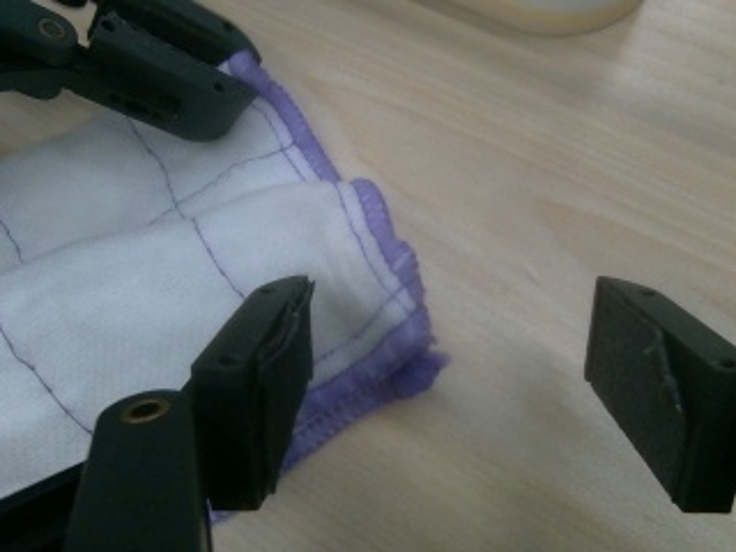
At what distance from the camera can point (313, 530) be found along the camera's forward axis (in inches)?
4.78

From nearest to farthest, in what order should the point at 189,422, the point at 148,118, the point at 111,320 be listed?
the point at 189,422
the point at 111,320
the point at 148,118

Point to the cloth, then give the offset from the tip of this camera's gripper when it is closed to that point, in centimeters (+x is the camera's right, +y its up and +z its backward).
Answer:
(113,288), offset (-8.0, 0.3, -1.7)

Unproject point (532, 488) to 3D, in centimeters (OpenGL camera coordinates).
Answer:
(4.0, -5.1, -11.7)

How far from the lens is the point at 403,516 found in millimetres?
119

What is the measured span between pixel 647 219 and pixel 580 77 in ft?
0.168

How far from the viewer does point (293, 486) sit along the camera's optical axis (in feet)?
0.411

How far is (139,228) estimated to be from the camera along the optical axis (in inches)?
5.00

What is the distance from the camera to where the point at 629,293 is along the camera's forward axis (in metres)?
0.085

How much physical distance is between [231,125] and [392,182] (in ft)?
0.164

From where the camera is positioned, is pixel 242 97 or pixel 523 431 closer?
pixel 523 431

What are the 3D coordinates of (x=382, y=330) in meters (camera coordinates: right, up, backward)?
(0.004, -0.013, -0.121)

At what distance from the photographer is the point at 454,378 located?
0.420ft

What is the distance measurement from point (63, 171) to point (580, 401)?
16.2cm

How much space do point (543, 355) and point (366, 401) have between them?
0.154 ft

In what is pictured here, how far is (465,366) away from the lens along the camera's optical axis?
0.129 m

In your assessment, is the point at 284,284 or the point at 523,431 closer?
the point at 284,284

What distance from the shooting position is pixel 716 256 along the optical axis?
0.421 ft
